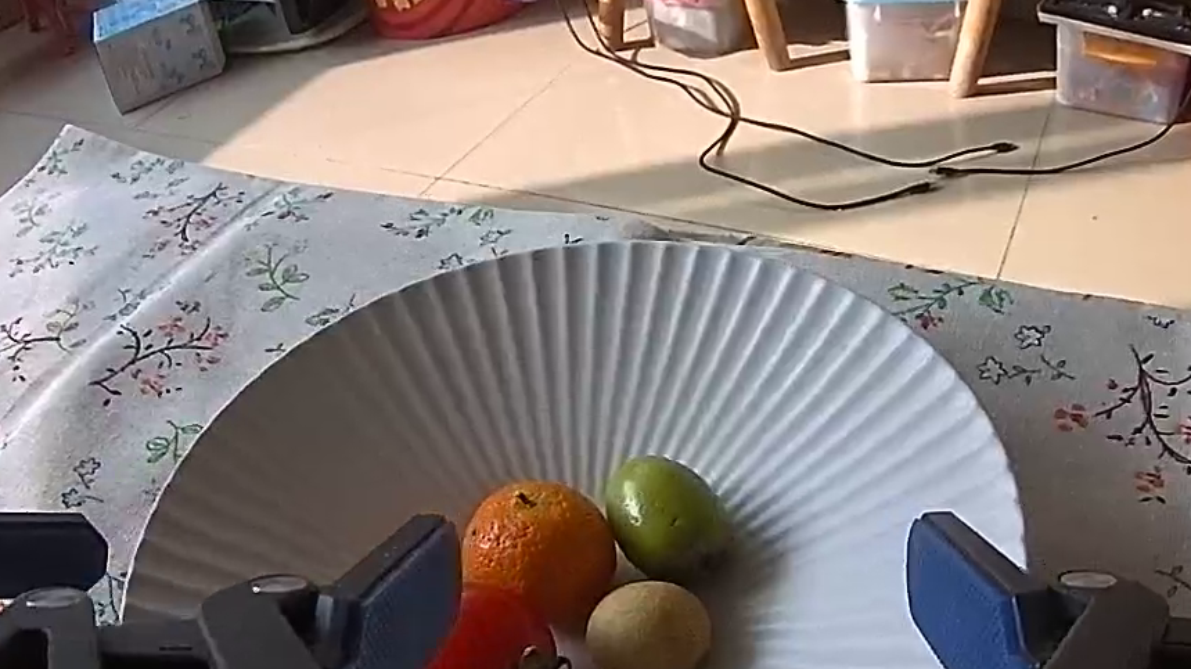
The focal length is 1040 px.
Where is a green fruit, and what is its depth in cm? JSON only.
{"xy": [672, 529], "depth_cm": 23.3}
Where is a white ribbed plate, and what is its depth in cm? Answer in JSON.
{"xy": [564, 360], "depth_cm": 28.5}
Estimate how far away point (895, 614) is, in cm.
20.8
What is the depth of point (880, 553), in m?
0.223
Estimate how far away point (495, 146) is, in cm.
111.4
